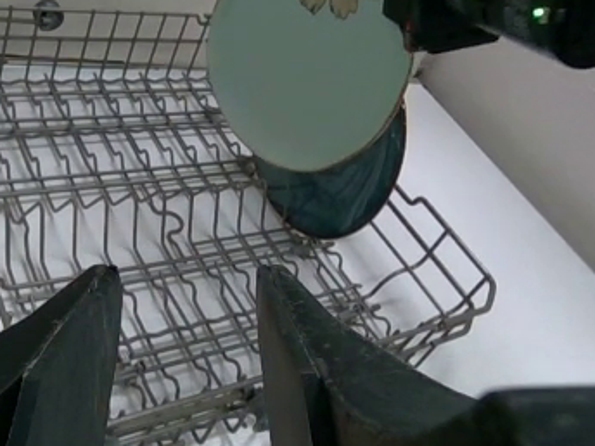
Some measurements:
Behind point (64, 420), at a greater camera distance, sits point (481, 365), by 59.7 centimeters.
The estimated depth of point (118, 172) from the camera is 65.4 centimeters.
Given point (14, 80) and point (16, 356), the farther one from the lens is point (14, 80).
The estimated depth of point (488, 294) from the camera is 71.9 centimeters.
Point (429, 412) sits 4.0 centimeters from the camera.
